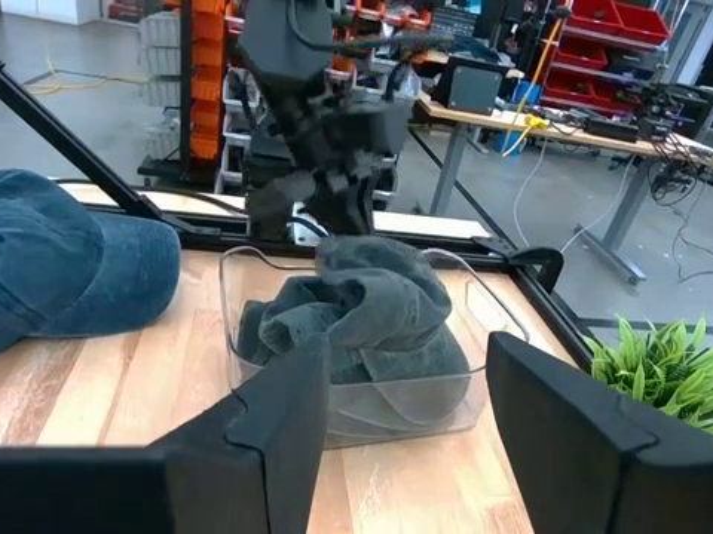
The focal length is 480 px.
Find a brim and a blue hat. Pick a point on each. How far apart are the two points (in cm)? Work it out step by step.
Brim: pixel (124, 301), depth ≈ 47.1 cm
Blue hat: pixel (34, 267), depth ≈ 41.7 cm
Gap across the image ≈ 6.2 cm
Depth gap = 47.1 - 41.7 = 5.4 cm
Total distance = √(gap across the image² + depth gap²) = √(6.2² + 5.4²) = 8.2 cm
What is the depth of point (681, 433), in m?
0.061
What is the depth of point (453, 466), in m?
0.415
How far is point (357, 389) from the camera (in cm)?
35.9
